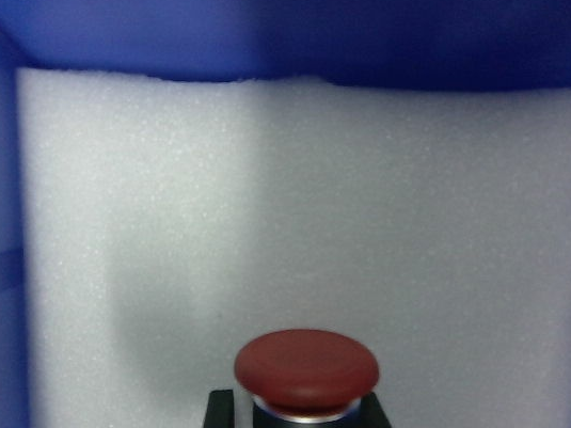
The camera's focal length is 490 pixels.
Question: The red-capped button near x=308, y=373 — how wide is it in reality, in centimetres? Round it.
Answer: 4 centimetres

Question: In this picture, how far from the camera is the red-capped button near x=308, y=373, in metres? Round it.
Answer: 0.13 metres

